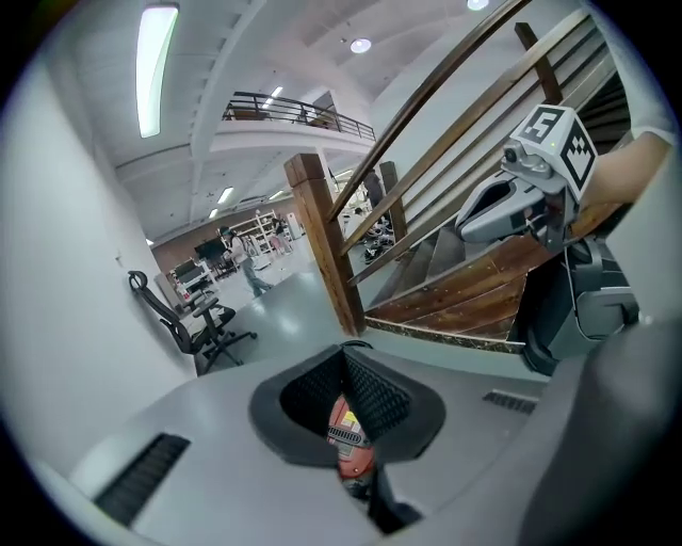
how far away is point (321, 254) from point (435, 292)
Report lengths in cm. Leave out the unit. 69.7
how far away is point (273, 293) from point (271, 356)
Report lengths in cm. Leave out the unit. 138.2
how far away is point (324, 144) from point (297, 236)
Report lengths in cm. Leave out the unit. 360.6
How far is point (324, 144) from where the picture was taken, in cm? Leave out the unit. 321.0
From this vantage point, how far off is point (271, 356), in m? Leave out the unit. 1.219
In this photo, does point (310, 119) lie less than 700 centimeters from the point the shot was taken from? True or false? true
